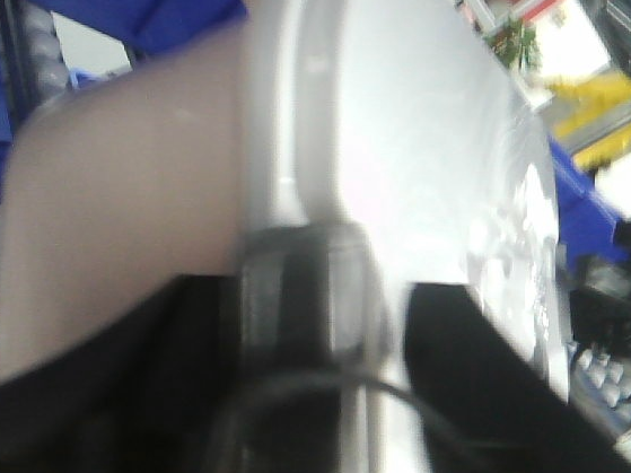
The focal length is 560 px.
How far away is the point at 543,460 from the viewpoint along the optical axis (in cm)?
6.6

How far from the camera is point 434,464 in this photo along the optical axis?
0.087m

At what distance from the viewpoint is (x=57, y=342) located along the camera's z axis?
150mm

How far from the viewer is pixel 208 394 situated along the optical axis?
8.8 cm

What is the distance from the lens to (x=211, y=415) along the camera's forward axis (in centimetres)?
8.6

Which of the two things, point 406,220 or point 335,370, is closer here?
point 335,370

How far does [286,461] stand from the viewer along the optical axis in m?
0.102

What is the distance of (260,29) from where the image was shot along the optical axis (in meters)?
0.117

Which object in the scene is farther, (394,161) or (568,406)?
(394,161)

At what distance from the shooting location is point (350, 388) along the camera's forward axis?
0.111 meters

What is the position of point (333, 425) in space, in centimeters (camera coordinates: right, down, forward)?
(0.3, 3.6, 10.9)

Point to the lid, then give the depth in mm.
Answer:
[417,124], 150 mm

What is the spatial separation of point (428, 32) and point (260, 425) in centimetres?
12.0

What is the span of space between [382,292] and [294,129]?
0.040 m

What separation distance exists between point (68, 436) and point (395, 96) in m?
0.108

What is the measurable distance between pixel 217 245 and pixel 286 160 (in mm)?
25

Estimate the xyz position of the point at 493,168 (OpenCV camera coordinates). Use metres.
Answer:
(0.064, -0.024, 0.200)

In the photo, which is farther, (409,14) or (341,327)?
(409,14)
